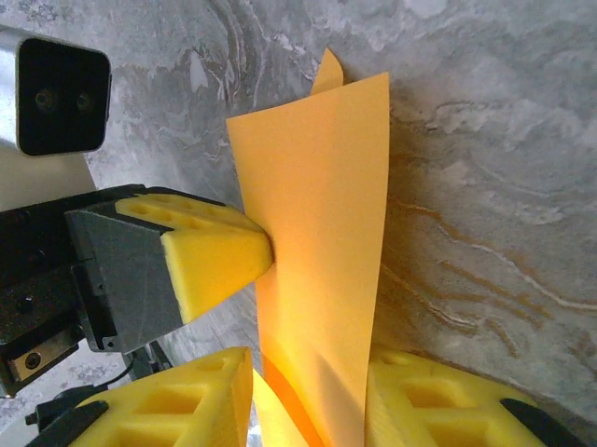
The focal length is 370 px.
> What left/right and up/down correction puts the paper seen at (312,154) dead ahead of the jaws in millimeters? A rough figure will do.
Just 2 mm right and 46 mm up.
